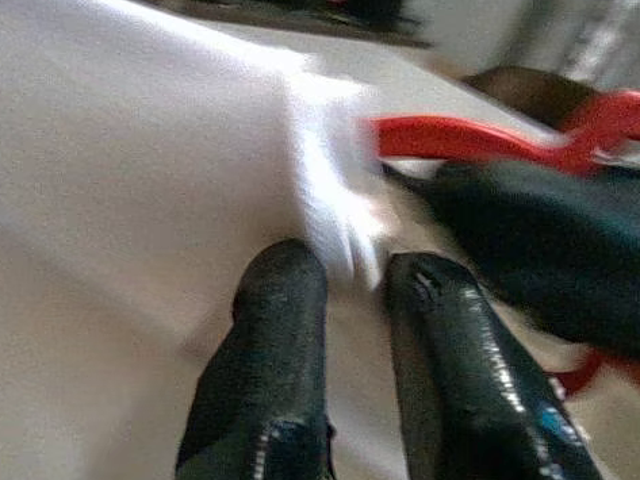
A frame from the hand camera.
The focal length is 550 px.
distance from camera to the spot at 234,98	91 mm
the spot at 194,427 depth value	62 mm
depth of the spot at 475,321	70 mm
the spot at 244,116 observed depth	92 mm
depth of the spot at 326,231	93 mm
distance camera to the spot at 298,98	89 mm
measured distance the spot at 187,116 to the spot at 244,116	11 mm
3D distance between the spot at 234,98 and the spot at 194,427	53 mm
